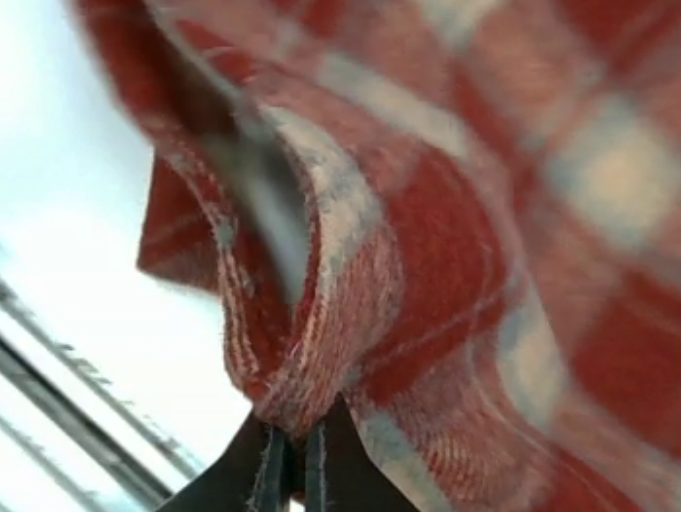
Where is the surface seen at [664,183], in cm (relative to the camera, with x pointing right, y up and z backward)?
(13.4, 3.0, -32.3)

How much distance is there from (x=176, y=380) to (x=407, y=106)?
0.493 feet

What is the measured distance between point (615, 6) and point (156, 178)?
20.1cm

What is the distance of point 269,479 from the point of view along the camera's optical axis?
0.10 m

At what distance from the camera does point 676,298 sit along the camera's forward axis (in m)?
0.32

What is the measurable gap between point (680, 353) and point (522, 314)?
75 mm

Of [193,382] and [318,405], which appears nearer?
[318,405]

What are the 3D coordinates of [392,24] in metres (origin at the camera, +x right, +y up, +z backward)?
(0.020, 0.090, -0.308)

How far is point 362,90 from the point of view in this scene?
292 millimetres

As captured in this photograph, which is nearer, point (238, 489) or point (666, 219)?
point (238, 489)

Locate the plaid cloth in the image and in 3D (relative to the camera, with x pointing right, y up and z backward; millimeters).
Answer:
(541, 129), at (83, 51, -321)

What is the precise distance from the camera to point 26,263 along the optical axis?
1.092ft

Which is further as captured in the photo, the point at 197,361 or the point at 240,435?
the point at 197,361

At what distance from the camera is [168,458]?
1.077 ft

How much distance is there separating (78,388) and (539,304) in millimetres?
199

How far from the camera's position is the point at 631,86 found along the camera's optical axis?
1.065ft

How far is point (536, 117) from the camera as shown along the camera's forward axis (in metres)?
0.32

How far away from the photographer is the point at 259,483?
94mm
